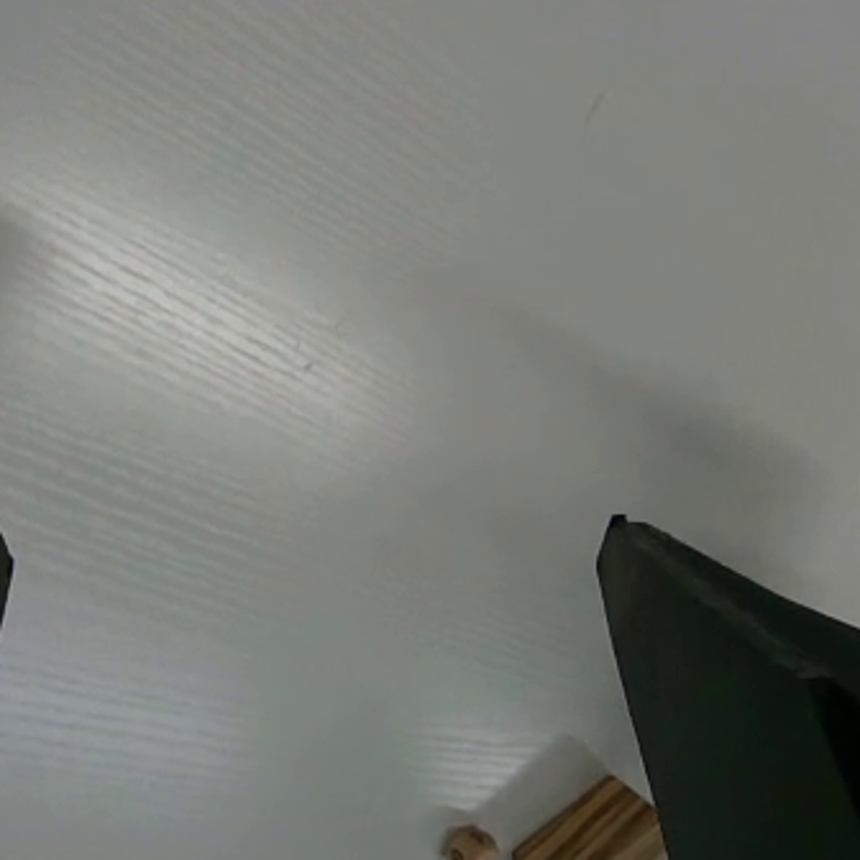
What's the left-right separation from the fingertips to the bar? [inches] Use a full sentence. -> The sideways correction needed to align the end effector with the bar is 4.3 inches right.
if the hand moves 2.5 inches straight ahead, does it still fall short of the bar
Return a boolean. -> false
